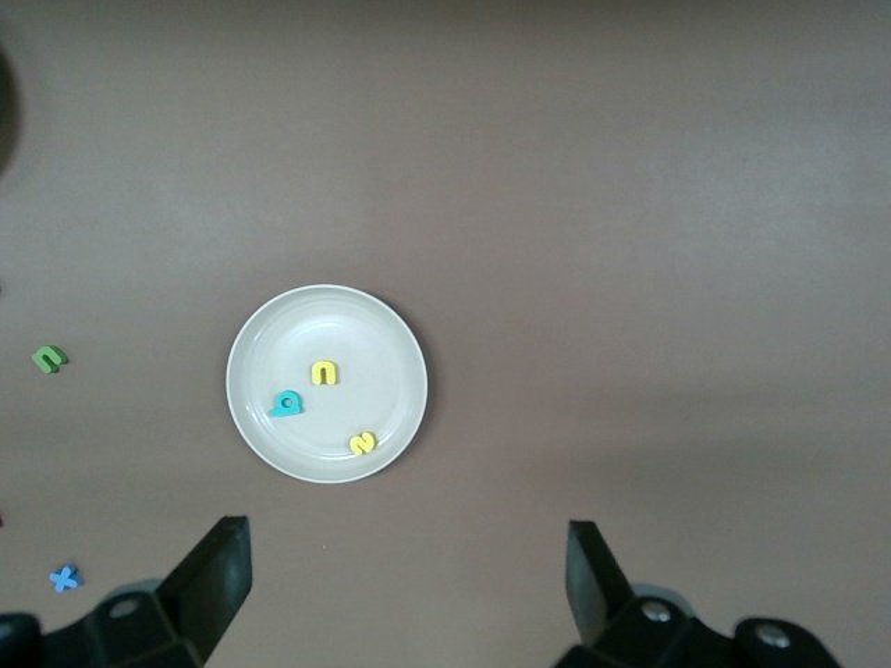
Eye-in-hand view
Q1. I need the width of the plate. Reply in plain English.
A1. The true width of the plate is 19.7 cm.

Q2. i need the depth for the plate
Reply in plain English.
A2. Seen from the camera, the plate lies at a depth of 55.3 cm.

